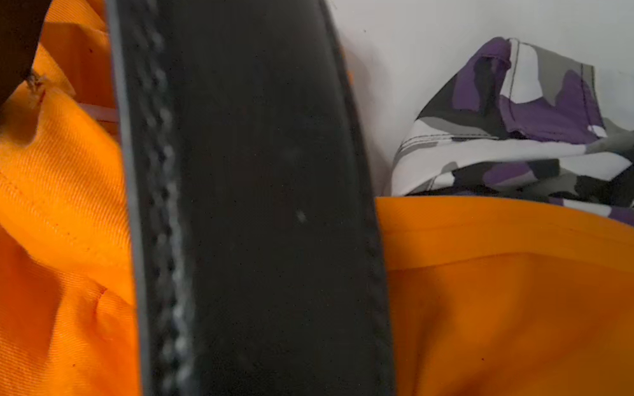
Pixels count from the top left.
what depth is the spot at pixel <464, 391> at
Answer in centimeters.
roughly 23.5 centimeters
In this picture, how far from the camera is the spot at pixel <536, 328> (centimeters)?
roughly 23.7 centimeters
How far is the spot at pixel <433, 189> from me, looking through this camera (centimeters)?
roughly 26.7 centimeters
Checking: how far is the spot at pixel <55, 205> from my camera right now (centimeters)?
roughly 13.8 centimeters
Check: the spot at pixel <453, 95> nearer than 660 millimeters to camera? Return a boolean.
true
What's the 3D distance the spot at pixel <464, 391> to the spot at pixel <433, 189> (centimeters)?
roughly 10.4 centimeters
